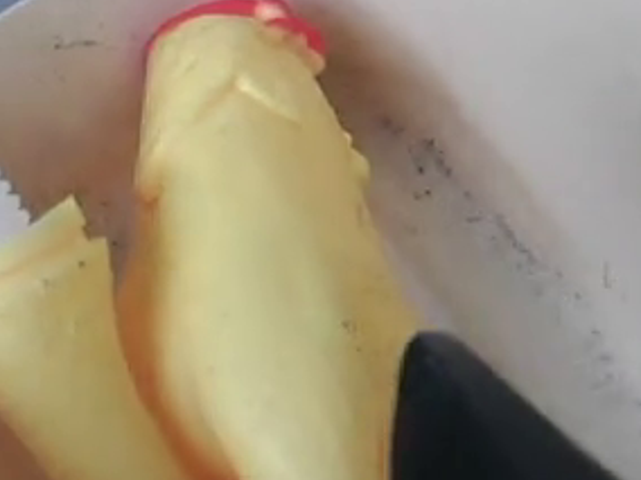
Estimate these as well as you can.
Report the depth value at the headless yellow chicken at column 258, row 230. It's about 24.4 centimeters away.
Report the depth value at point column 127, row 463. It's about 23.0 centimeters away.
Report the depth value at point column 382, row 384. It's about 24.3 centimeters away.
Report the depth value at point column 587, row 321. It's about 31.3 centimeters away.
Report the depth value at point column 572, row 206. It's about 28.8 centimeters away.
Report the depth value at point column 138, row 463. It's about 23.2 centimeters away.
